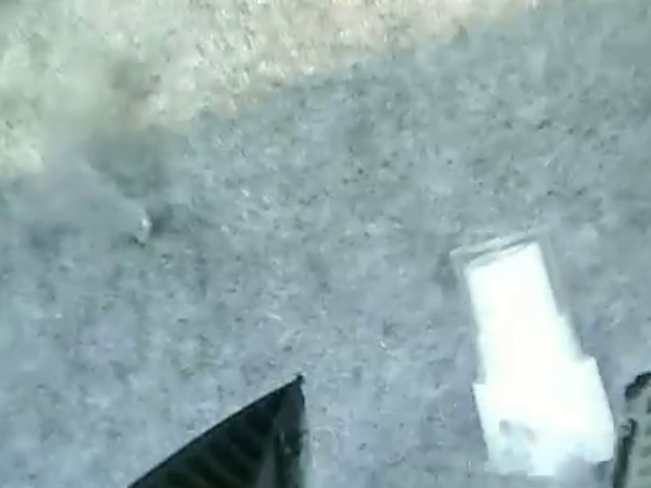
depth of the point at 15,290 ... 17.3cm.
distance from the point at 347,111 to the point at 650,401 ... 7.5cm.
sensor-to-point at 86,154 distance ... 16.6cm.
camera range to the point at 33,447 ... 17.6cm.
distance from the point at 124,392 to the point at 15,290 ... 3.2cm.
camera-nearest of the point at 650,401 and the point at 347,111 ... The point at 650,401.
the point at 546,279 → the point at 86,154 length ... 9.4cm.
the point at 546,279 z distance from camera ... 14.9cm.
